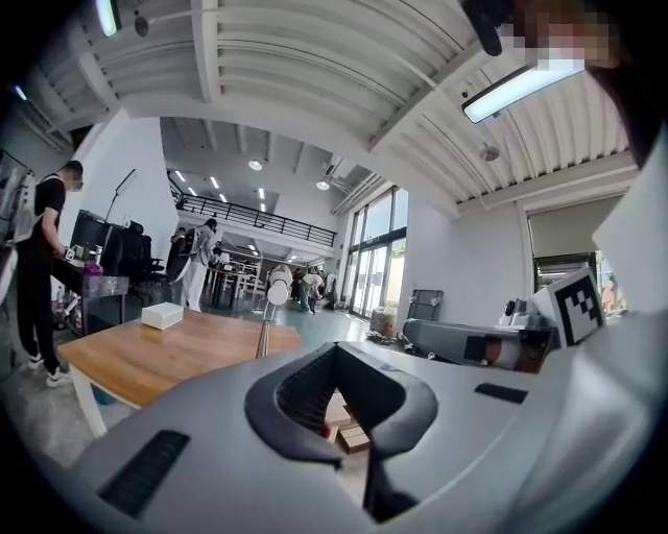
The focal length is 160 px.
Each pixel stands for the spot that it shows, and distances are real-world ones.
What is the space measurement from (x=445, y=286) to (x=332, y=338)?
2183 mm

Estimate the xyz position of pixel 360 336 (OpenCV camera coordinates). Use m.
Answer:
(0.538, 1.430, 3.018)

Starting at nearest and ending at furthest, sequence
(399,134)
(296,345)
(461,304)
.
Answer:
(296,345) < (399,134) < (461,304)

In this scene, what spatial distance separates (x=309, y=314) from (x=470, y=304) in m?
3.772

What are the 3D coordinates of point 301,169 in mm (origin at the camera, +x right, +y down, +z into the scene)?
(-1503, -4424, 6469)

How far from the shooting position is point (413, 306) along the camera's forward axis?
2854 mm

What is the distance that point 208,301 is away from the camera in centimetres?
288.7

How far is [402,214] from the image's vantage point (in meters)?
4.304

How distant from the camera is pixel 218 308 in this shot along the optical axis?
2.700 m

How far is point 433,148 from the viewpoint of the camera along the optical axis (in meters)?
1.441

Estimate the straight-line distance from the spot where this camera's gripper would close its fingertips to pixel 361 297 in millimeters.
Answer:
5317

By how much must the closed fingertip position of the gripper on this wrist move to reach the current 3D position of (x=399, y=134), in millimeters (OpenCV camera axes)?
(649, -1391, 1139)

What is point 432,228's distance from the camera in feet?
9.413

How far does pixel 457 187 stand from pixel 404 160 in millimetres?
1008

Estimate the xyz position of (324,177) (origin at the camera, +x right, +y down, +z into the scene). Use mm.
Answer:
(-418, -3714, 6103)

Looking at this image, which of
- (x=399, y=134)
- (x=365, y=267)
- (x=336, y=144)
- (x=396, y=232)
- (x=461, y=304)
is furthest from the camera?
(x=365, y=267)

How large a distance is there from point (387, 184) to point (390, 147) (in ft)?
11.653

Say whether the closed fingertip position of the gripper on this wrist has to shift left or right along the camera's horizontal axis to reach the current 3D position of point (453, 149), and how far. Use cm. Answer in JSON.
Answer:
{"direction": "right", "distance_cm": 139.2}

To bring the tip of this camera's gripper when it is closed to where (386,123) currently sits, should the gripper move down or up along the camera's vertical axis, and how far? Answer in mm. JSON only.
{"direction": "up", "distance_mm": 1587}

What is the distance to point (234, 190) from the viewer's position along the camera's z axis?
6748mm

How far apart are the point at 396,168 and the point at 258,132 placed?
6.008 metres

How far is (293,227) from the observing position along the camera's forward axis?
7.071 meters

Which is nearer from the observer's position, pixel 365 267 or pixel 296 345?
pixel 296 345

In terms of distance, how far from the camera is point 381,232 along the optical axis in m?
5.026

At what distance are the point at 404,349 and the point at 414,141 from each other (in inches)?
119.74

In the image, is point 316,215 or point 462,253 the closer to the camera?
point 462,253

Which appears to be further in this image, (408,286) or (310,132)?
(408,286)
